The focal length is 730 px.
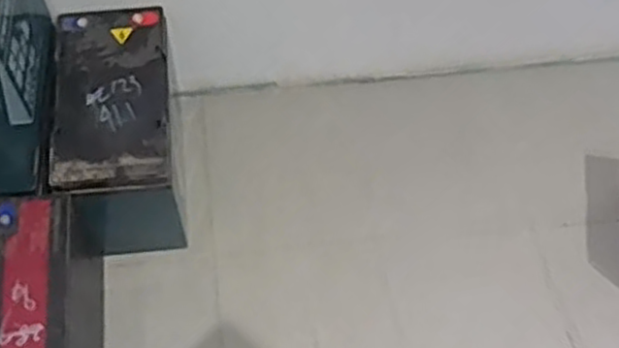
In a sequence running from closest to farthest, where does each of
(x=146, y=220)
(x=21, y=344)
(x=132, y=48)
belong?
(x=21, y=344) → (x=132, y=48) → (x=146, y=220)

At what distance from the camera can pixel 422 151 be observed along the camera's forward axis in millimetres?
967

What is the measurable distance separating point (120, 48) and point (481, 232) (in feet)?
1.58

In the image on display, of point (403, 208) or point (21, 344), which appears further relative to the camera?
point (403, 208)

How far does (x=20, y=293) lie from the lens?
657mm

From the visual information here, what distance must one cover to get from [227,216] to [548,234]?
15.63 inches

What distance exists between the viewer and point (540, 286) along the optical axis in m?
0.88

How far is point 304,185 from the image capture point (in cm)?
94.6

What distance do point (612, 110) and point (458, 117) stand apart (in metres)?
0.23

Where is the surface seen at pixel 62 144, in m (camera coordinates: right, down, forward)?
(-0.250, -0.029, 0.728)

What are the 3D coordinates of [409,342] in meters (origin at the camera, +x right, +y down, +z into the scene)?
(0.116, 0.197, 0.844)

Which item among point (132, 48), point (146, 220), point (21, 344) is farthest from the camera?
point (146, 220)

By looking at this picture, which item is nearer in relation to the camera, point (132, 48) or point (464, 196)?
point (132, 48)

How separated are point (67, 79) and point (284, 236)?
0.32 metres

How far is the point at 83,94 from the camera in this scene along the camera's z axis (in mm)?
766

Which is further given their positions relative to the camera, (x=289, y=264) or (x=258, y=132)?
(x=258, y=132)

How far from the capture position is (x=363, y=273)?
0.89 m

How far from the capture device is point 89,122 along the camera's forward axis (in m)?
0.75

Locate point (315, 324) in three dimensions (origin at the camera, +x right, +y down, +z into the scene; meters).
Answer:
(0.007, 0.174, 0.830)

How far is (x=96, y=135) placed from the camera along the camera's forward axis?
0.74 m

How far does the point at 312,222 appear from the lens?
36.19 inches

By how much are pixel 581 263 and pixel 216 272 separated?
1.454ft

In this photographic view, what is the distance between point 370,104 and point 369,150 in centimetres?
6.9
